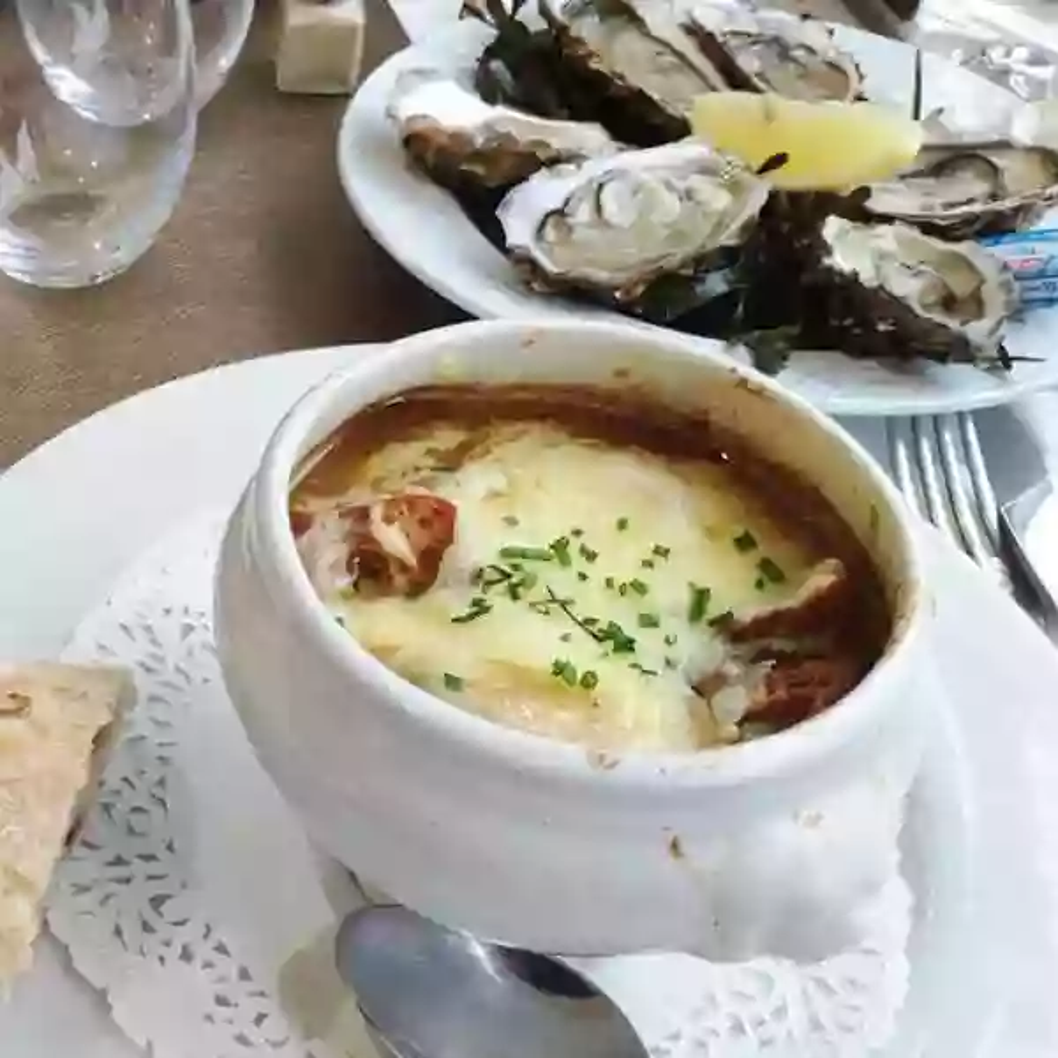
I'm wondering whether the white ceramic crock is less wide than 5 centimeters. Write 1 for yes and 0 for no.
0
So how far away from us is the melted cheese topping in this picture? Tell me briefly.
The distance between the lens and the melted cheese topping is 49.5 centimeters.
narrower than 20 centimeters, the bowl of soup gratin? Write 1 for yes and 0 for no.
1
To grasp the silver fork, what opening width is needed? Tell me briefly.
The width of the silver fork is 2.0 centimeters.
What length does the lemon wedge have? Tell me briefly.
Tip to tip, the lemon wedge measures about 6.3 centimeters.
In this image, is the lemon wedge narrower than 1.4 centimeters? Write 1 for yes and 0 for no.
0
